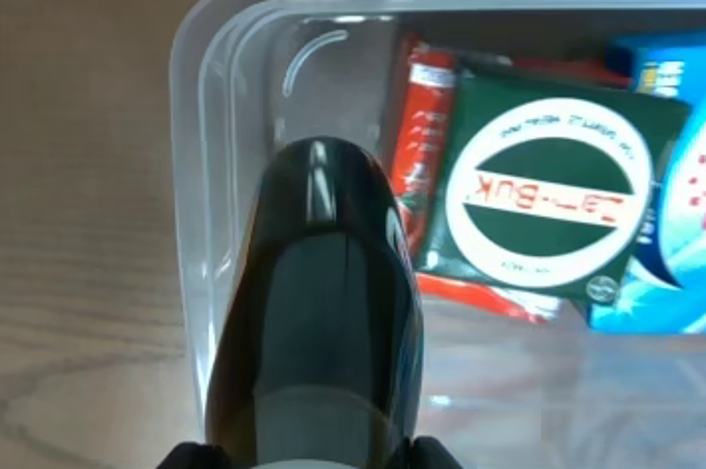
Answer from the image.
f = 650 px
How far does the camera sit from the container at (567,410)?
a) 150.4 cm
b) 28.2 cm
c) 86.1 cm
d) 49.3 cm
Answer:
b
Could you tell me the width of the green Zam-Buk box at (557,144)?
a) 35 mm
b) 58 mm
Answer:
b
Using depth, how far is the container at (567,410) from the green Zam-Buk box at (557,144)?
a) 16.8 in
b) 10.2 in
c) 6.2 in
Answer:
c
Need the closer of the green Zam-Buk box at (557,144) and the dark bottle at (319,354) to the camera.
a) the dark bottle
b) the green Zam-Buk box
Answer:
a
